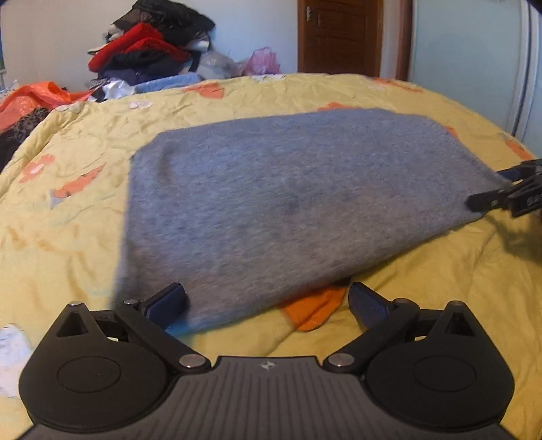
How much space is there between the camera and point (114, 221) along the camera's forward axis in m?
0.20

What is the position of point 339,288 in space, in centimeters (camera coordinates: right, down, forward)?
(4.4, 3.8, 14.8)

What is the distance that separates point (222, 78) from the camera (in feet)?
5.31

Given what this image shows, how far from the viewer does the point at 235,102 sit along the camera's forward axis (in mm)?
451

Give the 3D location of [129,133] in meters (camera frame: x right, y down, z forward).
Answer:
(-0.226, -0.153, 0.356)

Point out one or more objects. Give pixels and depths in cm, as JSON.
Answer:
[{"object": "yellow flowered quilt", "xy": [84, 244], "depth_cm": 17.8}, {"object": "pink bag", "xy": [262, 61], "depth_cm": 174.9}, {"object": "brown door", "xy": [338, 34], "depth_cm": 189.3}, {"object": "grey knit garment", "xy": [288, 196], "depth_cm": 20.8}]

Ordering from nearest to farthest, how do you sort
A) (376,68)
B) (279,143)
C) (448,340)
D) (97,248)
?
(448,340), (97,248), (279,143), (376,68)

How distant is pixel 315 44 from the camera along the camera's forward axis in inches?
76.84

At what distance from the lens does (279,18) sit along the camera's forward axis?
1756mm

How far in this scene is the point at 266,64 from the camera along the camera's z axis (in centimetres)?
178.2

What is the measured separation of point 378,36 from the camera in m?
1.92

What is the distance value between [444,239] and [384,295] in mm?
83

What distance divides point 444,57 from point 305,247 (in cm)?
143.0

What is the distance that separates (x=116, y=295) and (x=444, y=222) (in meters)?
0.25

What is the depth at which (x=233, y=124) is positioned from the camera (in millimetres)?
343

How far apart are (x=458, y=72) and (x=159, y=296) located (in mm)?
1439

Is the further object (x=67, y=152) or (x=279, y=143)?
(x=67, y=152)

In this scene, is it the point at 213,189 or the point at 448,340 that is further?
the point at 213,189
